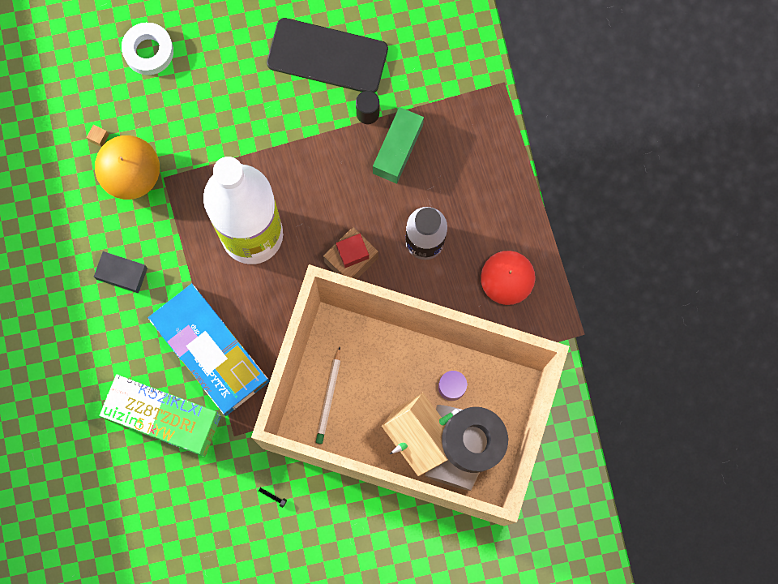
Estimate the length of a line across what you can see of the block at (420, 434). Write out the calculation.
Real span ~ 8.0 cm
Endpoints: (399, 405), (441, 463)
Apparent span = sqrt((441 - 399)**2 + (463 - 405)**2) = 72 px
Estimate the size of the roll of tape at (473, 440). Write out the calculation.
Real span ~ 7.4 cm
Endpoints: (446, 454), (504, 425)
Apparent span = sqrt((504 - 446)**2 + (454 - 425)**2) = 65 px
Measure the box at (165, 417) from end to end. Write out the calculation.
Real span ~ 13.2 cm
Endpoints: (107, 395), (213, 435)
Apparent span = sqrt((213 - 107)**2 + (435 - 395)**2) = 113 px
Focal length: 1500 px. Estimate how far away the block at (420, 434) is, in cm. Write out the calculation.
Depth = focal length * real span / apparent span = 1500 * 8.0 / 72 = 166.7 cm
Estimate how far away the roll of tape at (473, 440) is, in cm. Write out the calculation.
Depth = focal length * real span / apparent span = 1500 * 7.4 / 65 = 170.8 cm
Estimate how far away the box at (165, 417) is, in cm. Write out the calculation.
Depth = focal length * real span / apparent span = 1500 * 13.2 / 113 = 175.2 cm
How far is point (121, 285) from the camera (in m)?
1.801
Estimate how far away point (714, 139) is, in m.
2.760
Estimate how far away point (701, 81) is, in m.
2.779
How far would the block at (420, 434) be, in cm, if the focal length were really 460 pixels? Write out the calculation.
Depth = focal length * real span / apparent span = 460 * 8.0 / 72 = 51.1 cm
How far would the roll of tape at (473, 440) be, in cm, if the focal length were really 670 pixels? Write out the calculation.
Depth = focal length * real span / apparent span = 670 * 7.4 / 65 = 76.3 cm
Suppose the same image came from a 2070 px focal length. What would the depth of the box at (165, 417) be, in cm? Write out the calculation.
Depth = focal length * real span / apparent span = 2070 * 13.2 / 113 = 241.8 cm
